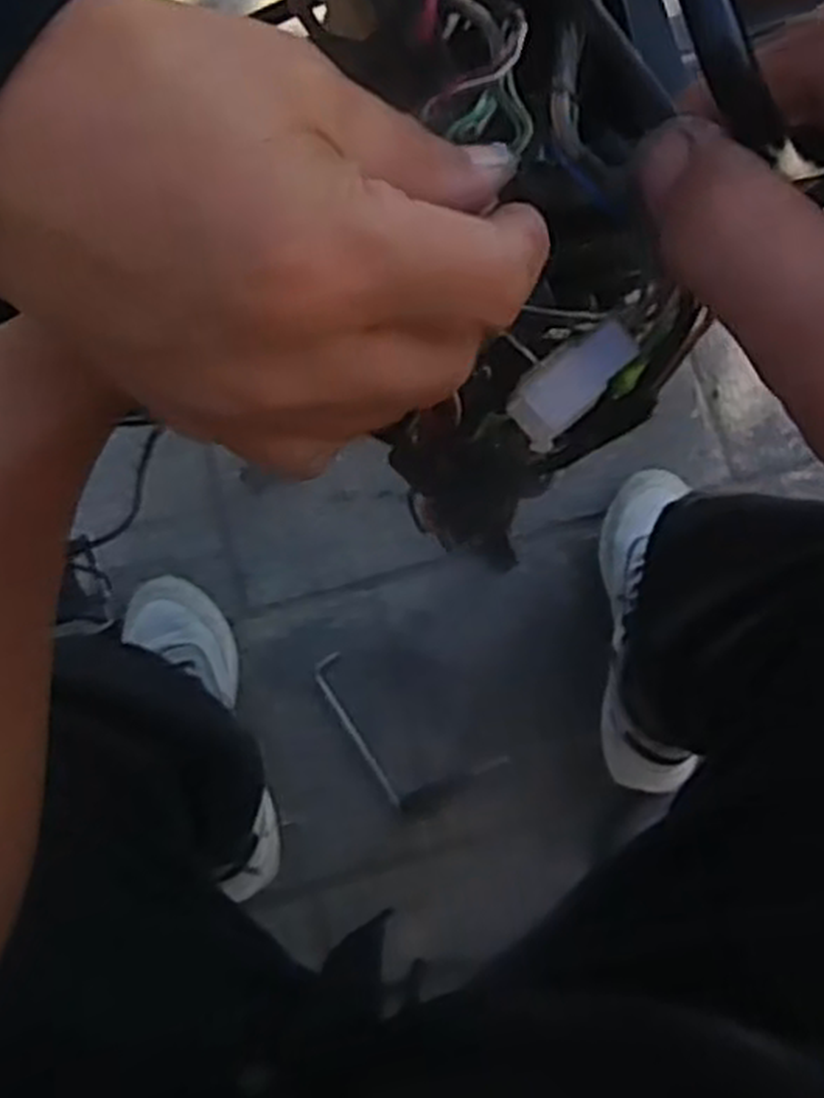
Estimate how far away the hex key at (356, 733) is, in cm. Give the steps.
Opposite edges: (325, 656), (392, 810)
Actual span ≈ 14.3 cm
Apparent span = √((392 - 325)² + (810 - 656)²) = 168 px
Focal length ≈ 1010 px
Depth = focal length · actual span / apparent span = 1010 · 14.3 / 168 = 86.0 cm
